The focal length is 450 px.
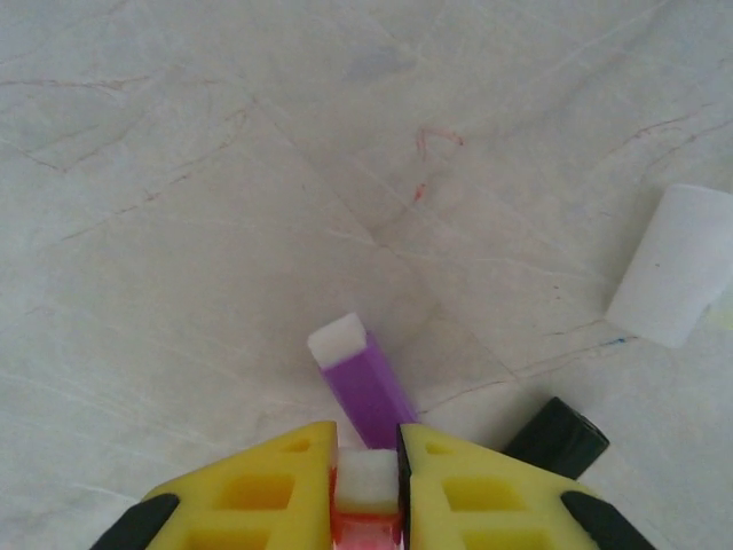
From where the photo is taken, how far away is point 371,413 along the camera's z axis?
0.319 feet

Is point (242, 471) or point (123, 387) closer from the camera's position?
point (242, 471)

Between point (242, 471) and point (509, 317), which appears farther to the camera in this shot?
point (509, 317)

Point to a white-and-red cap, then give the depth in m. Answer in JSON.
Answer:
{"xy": [367, 480], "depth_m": 0.073}

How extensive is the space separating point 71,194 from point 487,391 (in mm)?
104

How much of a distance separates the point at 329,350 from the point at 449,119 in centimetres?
5.6

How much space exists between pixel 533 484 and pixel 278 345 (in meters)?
0.061

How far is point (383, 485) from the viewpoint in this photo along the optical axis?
2.85 inches

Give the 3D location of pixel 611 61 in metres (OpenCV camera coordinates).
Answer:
(0.051, -0.044, 0.090)

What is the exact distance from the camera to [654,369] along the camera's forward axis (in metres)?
0.105

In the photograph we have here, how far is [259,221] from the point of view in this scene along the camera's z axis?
9.9 centimetres

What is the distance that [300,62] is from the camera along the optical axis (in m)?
0.092

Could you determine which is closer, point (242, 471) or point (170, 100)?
point (242, 471)

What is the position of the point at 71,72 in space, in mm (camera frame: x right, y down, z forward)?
(-60, -42, 93)

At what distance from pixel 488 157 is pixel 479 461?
6.0cm

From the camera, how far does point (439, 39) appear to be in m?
0.090

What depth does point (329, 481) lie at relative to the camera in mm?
72

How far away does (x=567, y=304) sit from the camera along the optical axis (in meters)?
0.102
